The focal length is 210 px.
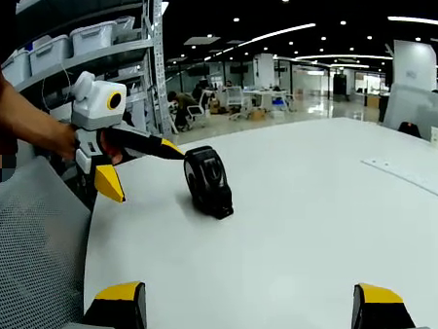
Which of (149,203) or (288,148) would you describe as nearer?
(149,203)

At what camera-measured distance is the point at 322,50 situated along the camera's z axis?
464.7cm

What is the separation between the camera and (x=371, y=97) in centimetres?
408.9

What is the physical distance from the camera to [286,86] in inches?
202.51

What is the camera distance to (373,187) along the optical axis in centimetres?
29.5

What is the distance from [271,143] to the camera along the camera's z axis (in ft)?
1.884

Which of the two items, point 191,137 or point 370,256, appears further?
point 191,137

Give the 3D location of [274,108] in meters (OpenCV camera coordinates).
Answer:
(1.221, -1.302, 4.485)

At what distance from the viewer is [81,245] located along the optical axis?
26.3cm

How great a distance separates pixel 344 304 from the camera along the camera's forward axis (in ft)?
0.411

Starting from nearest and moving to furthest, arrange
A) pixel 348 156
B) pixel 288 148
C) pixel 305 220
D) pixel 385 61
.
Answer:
pixel 305 220 → pixel 348 156 → pixel 288 148 → pixel 385 61

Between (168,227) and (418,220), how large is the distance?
37.7cm

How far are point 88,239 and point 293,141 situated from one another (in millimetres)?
562

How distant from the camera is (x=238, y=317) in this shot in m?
0.140

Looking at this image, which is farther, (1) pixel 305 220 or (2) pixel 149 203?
(2) pixel 149 203

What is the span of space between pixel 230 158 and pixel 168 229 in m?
0.263

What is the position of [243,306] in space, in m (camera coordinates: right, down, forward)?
(0.018, 0.125, 0.149)

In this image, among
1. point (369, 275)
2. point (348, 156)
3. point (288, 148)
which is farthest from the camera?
point (288, 148)

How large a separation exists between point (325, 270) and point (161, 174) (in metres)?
0.385

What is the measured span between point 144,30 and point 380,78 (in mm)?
5445

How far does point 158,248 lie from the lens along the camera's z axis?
237 millimetres

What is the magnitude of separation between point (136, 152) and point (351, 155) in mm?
481

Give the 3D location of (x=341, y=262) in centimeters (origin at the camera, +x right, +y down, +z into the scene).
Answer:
(12.8, 10.3, 17.1)
